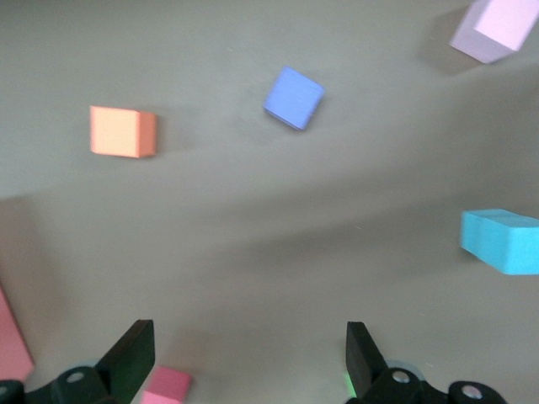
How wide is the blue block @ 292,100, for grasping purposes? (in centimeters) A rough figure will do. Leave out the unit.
6
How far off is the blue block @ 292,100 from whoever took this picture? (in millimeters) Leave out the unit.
412
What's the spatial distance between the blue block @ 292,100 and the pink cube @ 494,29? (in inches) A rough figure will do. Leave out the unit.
10
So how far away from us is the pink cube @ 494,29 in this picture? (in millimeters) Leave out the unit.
395
